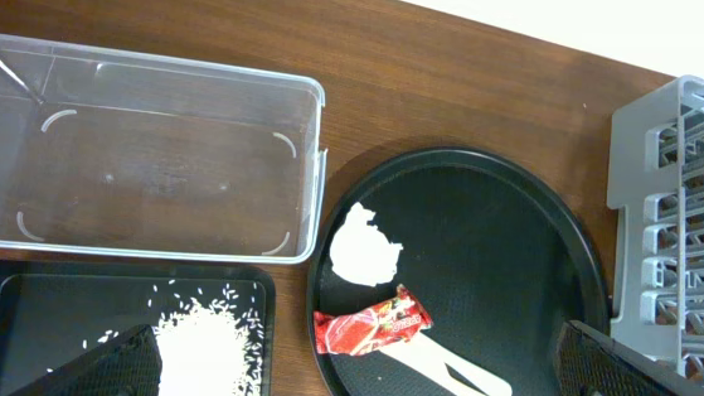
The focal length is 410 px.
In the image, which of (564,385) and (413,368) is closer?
(564,385)

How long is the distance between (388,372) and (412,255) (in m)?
0.13

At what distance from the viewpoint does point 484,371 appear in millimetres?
456

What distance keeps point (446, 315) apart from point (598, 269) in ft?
0.69

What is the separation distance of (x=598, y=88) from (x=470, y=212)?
0.31 metres

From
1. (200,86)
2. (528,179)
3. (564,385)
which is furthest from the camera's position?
(528,179)

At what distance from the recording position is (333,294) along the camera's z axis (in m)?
0.45

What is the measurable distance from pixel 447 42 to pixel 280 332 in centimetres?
45.0

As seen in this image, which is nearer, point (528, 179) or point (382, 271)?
point (382, 271)

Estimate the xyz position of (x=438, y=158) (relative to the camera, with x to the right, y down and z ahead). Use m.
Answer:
(0.109, -0.050, 0.511)

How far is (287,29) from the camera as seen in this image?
0.54 m

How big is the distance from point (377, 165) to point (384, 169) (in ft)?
0.03

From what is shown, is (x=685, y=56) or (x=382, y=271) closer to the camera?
(x=382, y=271)

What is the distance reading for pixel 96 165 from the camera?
447 mm

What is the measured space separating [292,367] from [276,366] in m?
0.02

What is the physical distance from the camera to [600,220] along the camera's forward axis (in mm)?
545

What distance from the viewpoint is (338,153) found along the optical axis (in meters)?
0.51

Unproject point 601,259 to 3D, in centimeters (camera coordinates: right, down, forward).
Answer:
(33.0, 8.1, 52.8)

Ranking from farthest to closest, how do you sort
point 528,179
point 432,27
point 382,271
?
1. point 432,27
2. point 528,179
3. point 382,271

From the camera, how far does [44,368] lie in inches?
15.10

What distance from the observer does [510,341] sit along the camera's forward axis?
0.47m

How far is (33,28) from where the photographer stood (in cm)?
48.3

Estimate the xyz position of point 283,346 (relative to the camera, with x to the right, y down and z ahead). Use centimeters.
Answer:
(-7.1, 15.5, 42.9)
